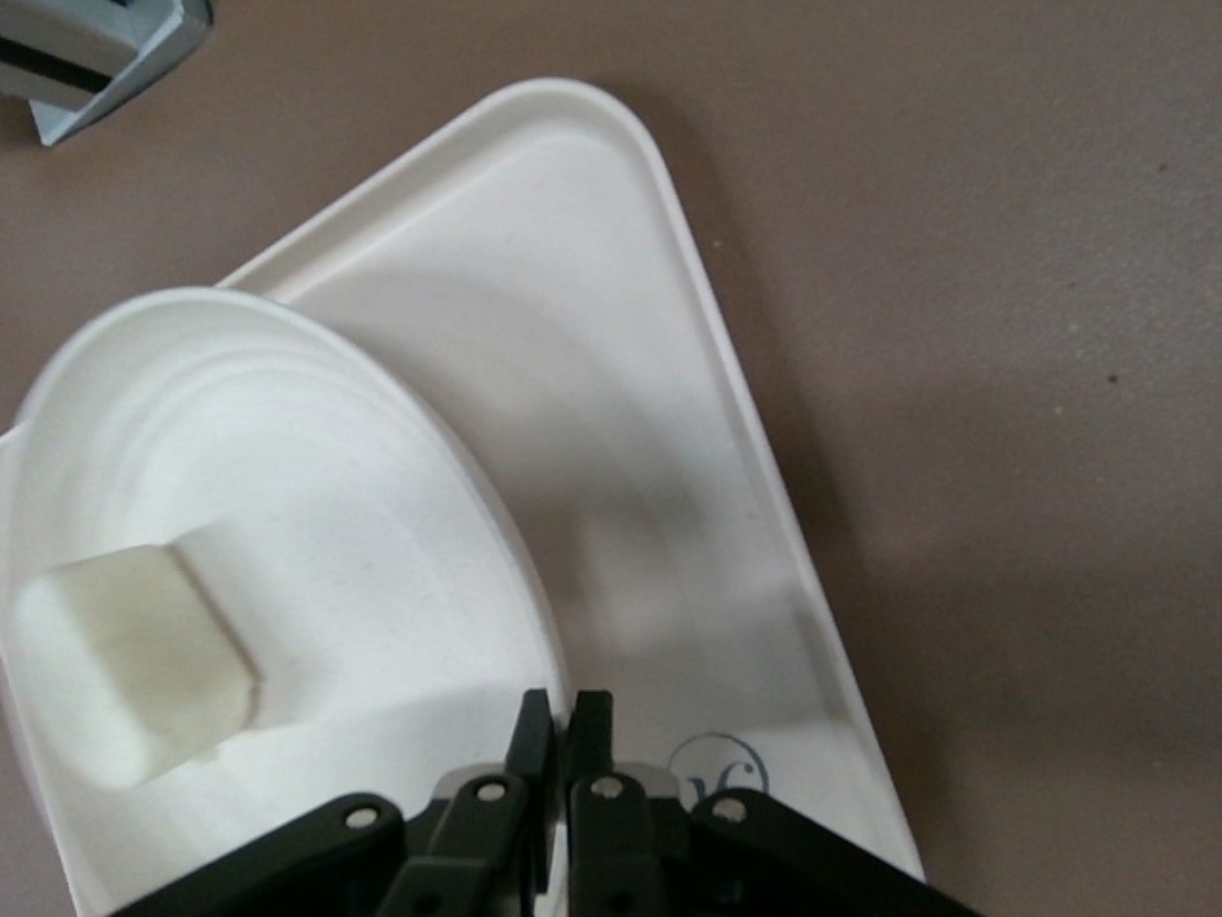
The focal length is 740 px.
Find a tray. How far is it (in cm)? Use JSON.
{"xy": [650, 383], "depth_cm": 16.9}
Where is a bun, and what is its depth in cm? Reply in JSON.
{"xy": [136, 660], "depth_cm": 19.8}
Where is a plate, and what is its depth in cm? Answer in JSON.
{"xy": [289, 442], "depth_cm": 18.7}
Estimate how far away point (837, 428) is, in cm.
15.7
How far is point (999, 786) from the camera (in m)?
0.150
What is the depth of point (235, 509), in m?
0.200
